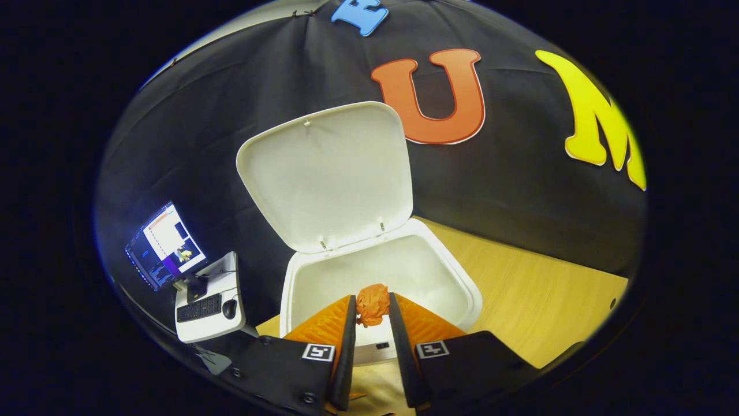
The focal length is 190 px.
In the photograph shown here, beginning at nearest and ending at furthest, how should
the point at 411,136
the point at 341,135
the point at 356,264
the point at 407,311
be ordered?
the point at 407,311 < the point at 341,135 < the point at 356,264 < the point at 411,136

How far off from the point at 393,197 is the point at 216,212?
981 mm

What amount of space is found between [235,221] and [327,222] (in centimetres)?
89.3

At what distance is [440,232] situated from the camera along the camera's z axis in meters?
0.60

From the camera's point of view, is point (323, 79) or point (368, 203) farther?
point (323, 79)

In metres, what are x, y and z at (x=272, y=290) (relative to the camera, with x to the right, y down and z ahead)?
(-0.604, 0.538, 0.928)

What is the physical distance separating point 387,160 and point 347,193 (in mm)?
67

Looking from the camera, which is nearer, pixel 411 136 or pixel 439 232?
pixel 411 136

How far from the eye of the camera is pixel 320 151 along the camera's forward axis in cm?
18.8

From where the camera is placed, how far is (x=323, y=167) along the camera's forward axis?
0.20 m

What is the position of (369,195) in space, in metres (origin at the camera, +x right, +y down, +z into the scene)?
(-0.002, -0.027, 0.237)

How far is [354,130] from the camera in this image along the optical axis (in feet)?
0.61

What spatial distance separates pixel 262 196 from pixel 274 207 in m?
0.02

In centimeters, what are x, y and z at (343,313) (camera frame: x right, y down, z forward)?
(-1.8, 7.8, 11.0)

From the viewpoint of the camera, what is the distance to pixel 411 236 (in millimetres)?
258

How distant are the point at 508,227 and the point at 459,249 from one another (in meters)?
0.17

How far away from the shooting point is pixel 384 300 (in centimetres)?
13.3

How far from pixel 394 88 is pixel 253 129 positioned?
0.53 metres

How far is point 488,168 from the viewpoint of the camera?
0.36 meters

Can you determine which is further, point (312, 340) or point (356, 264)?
point (356, 264)

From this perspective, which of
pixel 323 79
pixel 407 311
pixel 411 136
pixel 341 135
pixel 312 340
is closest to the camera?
pixel 312 340

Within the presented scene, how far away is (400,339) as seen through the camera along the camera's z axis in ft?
0.25

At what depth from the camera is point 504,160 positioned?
0.32 m
